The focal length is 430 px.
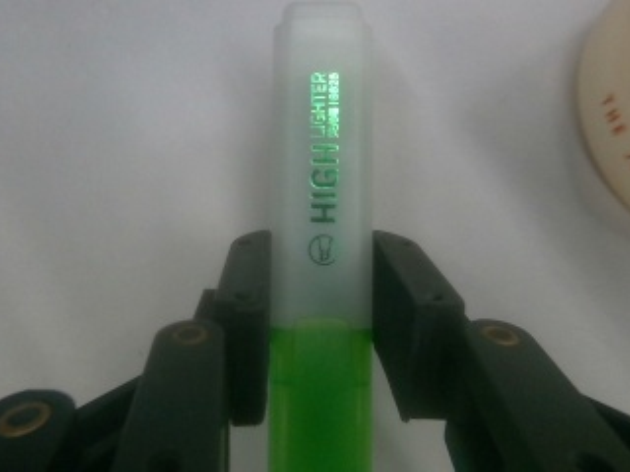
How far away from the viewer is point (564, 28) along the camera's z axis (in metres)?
0.155

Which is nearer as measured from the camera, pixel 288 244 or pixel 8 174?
pixel 288 244

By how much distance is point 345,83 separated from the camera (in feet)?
0.283

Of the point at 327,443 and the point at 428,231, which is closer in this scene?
the point at 327,443

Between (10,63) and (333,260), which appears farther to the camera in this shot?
(10,63)

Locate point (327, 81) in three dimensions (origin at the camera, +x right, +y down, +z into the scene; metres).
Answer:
(0.002, -0.031, 0.086)

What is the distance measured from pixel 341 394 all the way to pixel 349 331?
0.038ft

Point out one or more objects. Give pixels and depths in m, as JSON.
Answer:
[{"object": "frosted translucent cap", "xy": [323, 197], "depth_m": 0.083}]

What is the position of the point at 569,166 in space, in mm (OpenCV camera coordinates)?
(82, -23, 144)

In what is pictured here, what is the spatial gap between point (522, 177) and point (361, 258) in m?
0.085

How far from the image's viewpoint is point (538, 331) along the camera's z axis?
5.21 inches

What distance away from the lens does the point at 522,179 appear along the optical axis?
142mm

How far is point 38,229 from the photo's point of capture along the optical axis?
0.124 metres

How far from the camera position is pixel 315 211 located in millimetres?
83

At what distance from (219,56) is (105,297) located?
0.086 meters

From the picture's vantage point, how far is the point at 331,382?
0.079m

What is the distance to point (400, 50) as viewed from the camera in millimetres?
147

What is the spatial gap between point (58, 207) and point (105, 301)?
3.3cm
